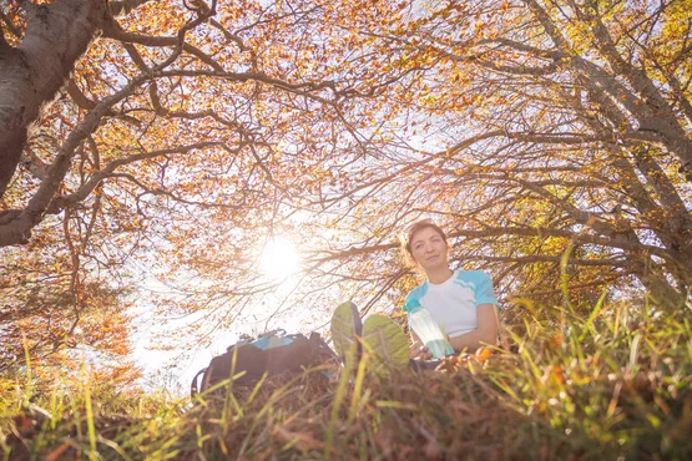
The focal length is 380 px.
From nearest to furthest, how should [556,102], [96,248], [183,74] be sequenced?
[183,74] < [556,102] < [96,248]

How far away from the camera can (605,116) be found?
5297 millimetres

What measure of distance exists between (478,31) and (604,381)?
4.96 metres

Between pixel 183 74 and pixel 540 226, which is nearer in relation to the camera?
pixel 183 74

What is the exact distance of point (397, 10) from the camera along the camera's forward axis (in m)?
5.07

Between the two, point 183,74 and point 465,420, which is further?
point 183,74

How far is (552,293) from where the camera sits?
4.91 meters

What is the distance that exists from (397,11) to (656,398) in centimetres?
543

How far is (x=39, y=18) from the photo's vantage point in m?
3.20

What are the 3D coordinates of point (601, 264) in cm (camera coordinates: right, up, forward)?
(368, -49, 545)

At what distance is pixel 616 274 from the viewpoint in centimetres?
551

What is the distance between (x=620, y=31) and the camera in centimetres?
528

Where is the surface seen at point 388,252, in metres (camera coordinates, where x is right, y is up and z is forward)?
(0.67, -0.34, 5.95)

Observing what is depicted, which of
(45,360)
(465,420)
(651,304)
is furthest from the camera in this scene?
(45,360)

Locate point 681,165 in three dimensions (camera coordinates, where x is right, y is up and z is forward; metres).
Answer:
(4.48, 0.87, 5.02)

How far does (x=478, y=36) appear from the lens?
474cm

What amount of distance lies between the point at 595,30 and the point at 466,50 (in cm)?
238

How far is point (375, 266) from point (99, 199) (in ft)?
14.2

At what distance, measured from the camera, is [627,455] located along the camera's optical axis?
728 millimetres

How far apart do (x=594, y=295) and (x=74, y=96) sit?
7960mm

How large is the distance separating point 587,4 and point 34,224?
267 inches

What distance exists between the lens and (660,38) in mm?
5699

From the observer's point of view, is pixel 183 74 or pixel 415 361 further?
pixel 183 74
